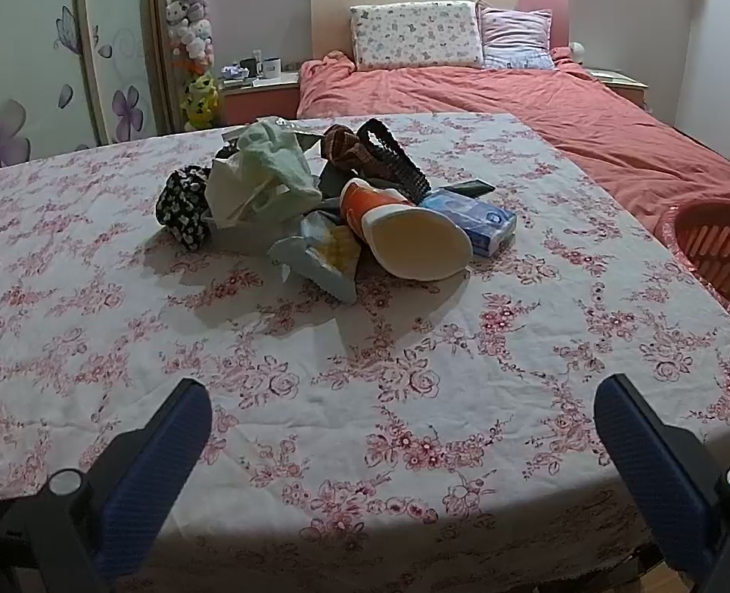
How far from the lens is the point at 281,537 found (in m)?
0.175

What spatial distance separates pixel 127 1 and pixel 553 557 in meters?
2.339

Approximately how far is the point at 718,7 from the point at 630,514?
3.270 m

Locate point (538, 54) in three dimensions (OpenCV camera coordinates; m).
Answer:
(0.879, -1.241, 2.052)

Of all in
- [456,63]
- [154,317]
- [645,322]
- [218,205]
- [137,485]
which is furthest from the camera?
[456,63]

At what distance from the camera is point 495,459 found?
0.197 m

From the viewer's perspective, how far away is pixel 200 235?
1.152 ft

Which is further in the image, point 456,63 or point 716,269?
point 456,63

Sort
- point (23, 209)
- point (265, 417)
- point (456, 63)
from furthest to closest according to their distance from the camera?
point (456, 63) > point (23, 209) > point (265, 417)

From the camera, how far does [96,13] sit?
134.0cm

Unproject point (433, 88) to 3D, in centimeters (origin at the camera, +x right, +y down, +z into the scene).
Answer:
(26.6, -83.1, 171.9)

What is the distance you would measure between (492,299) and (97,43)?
1.864 m

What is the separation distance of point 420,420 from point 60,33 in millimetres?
1734

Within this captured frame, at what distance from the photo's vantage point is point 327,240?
0.303m

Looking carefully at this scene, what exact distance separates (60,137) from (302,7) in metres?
1.418

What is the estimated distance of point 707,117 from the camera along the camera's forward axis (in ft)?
7.455

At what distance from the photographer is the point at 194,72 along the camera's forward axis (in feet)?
6.692

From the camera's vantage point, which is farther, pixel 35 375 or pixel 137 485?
pixel 35 375

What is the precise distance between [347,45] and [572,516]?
236.4 centimetres

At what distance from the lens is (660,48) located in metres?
2.268

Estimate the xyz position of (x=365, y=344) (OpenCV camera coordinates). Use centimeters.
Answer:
(0.0, 2.7, 26.3)

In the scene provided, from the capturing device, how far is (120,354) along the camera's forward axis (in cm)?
26.0

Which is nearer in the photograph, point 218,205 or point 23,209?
point 218,205
